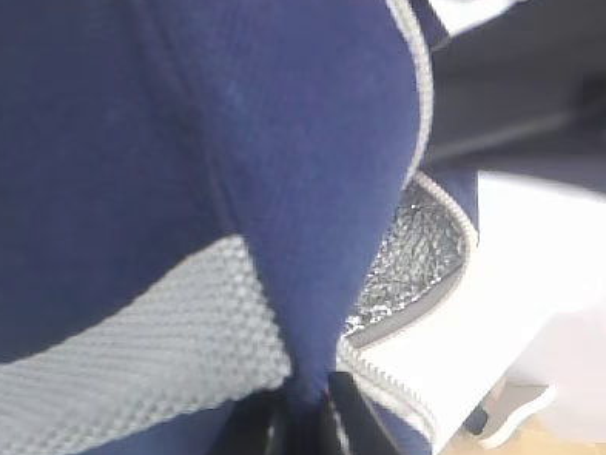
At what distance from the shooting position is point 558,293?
1.675ft

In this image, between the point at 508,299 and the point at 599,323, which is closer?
the point at 508,299

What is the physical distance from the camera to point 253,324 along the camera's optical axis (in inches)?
3.99

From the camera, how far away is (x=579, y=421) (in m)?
1.729

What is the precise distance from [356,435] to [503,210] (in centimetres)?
40.7

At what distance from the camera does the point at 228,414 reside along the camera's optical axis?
107 mm

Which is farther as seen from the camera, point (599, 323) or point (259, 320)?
point (599, 323)

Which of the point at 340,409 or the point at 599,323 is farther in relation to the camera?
the point at 599,323

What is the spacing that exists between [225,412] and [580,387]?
165.9cm

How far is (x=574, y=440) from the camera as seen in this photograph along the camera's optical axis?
70.48 inches

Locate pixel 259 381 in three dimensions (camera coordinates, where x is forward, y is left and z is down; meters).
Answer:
(0.100, 0.006, 0.020)

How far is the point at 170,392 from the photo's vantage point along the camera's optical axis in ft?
0.333

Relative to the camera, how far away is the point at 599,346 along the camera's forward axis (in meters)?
1.462

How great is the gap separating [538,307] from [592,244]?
0.082 metres

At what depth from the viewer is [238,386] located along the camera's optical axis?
0.100 meters

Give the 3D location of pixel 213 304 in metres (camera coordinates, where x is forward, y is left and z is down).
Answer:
(0.103, 0.012, 0.010)
